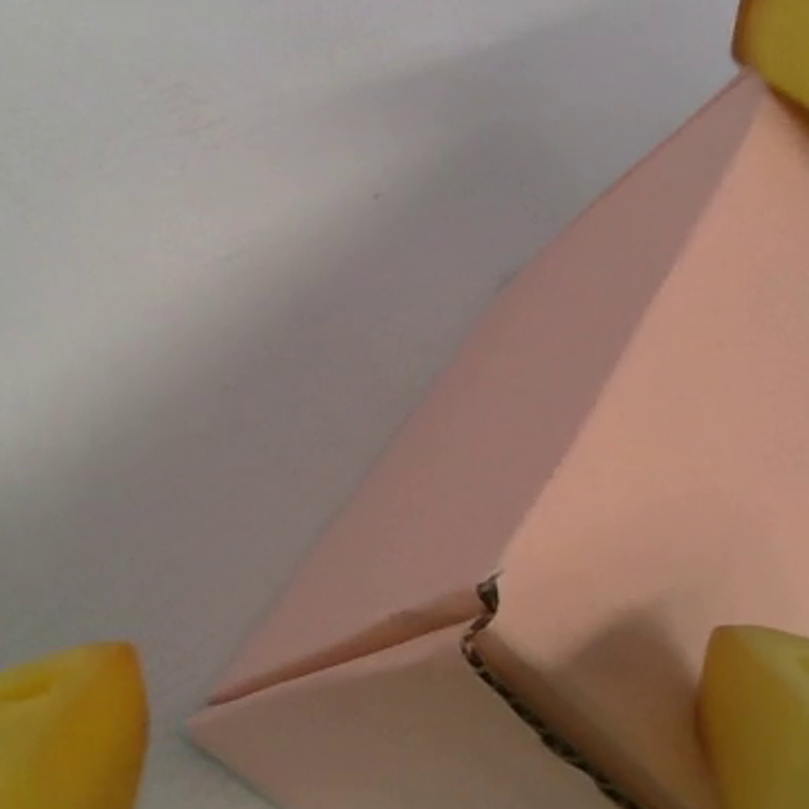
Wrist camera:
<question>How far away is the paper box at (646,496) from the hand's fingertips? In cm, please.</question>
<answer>3.4 centimetres</answer>
